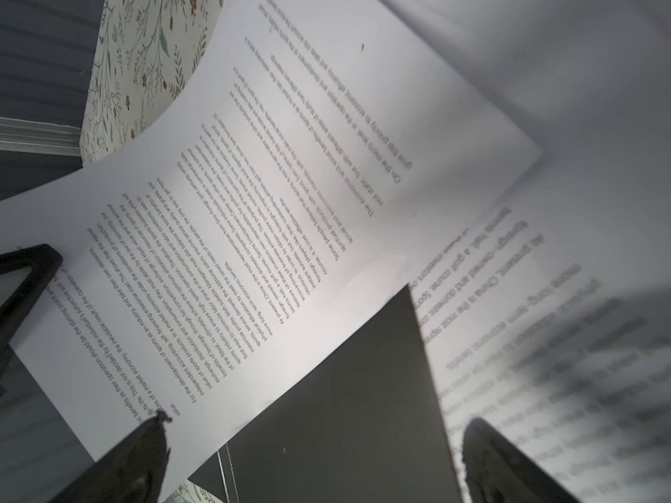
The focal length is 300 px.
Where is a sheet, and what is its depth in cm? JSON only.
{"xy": [237, 239], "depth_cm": 19.3}
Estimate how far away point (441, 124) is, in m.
0.12
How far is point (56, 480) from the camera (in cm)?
60.2
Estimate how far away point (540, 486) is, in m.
0.07
